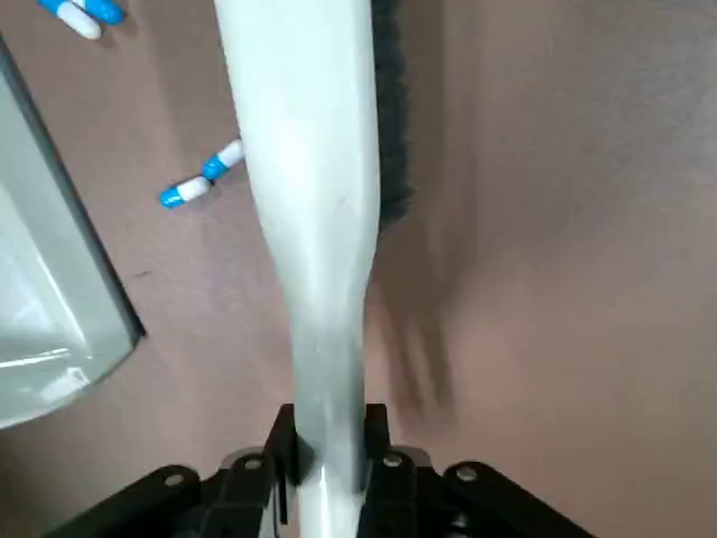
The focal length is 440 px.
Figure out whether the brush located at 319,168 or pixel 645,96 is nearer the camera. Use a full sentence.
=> When pixel 645,96 and the brush located at 319,168 are compared by distance to the camera, the closer is the brush located at 319,168.
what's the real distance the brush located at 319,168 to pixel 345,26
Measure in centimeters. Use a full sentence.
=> A string stretched from the brush located at 319,168 to pixel 345,26 would measure 3.4 cm.
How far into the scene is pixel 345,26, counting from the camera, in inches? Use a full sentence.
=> The estimated depth of pixel 345,26 from the camera is 4.1 in.
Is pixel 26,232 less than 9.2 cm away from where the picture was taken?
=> No
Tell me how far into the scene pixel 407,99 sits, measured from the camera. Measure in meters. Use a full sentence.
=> From the lens, pixel 407,99 is about 0.153 m away.
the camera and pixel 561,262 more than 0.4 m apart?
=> No
